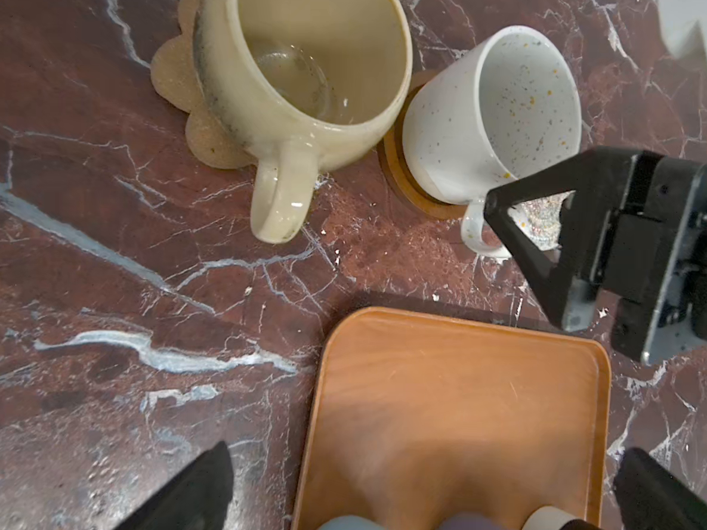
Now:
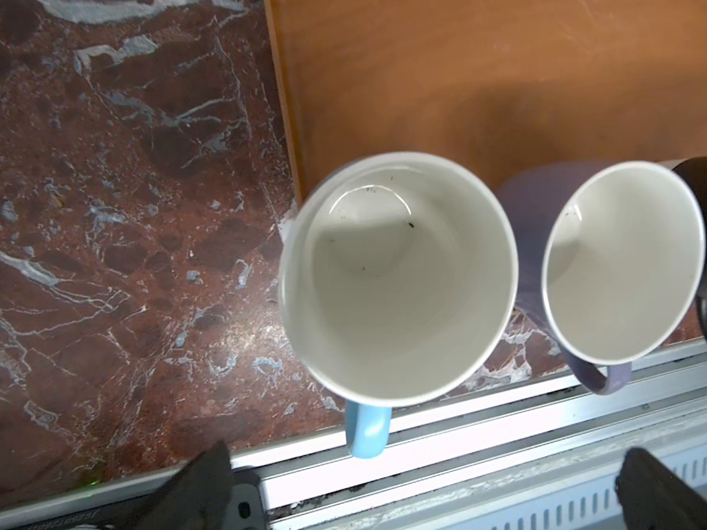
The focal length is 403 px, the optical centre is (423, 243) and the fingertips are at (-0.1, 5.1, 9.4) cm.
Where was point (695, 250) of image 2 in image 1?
out of view
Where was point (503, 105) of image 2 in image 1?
[455, 458]
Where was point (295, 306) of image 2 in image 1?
out of view
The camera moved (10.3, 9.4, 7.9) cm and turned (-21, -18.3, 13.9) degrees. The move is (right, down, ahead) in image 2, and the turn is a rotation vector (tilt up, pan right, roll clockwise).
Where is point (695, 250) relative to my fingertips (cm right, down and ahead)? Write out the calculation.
Same point in image 1: out of view, so can't triangulate
Depth by eye ≈ 19.1 cm
Right of the camera = (x - centre x) * depth / focal length = (695 - 423) * 19.1 / 403 = 12.9 cm
Down from the camera = (y - centre y) * depth / focal length = (250 - 243) * 19.1 / 403 = 0.3 cm
Offset = (right, down, depth) - fingertips = (12.9, 0.3, 19.1) - (-0.1, 5.1, 9.4) = (13.0, -4.8, 9.7) cm
Between the fingers? no
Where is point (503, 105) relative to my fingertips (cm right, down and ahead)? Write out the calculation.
Same point in image 1: (455, 458)
Lens distortion: small, but non-square pixels can throw off triangulation
Depth by eye ≈ 24.2 cm
Right of the camera ≈ 4.9 cm
Down from the camera ≈ -7.8 cm
Offset = (right, down, depth) - fingertips = (4.9, -7.8, 24.2) - (-0.1, 5.1, 9.4) = (5.0, -12.9, 14.8) cm
Between the fingers? no
